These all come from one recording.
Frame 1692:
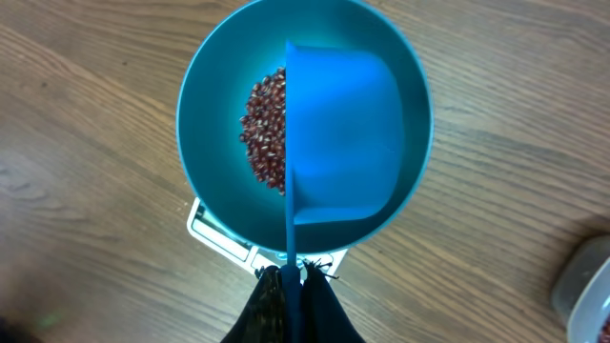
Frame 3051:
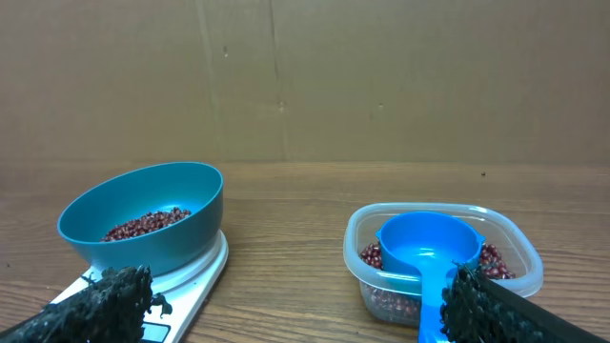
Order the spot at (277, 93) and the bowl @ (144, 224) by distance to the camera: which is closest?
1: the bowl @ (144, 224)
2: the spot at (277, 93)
1
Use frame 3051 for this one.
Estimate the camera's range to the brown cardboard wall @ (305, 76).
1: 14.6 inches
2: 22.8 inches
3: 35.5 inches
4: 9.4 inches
2
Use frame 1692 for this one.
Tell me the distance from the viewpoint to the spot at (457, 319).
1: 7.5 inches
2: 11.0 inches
2
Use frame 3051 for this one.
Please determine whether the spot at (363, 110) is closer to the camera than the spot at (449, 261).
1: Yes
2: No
2
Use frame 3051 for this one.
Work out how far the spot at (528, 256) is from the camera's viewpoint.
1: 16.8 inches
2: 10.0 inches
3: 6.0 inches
2
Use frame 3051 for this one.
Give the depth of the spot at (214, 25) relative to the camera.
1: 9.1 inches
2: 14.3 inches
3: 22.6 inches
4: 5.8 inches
3
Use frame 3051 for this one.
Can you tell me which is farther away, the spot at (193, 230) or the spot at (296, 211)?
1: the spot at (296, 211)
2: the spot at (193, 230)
1
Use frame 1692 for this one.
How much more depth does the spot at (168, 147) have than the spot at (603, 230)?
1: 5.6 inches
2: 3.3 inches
2
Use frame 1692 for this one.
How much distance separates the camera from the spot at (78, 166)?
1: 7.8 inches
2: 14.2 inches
2
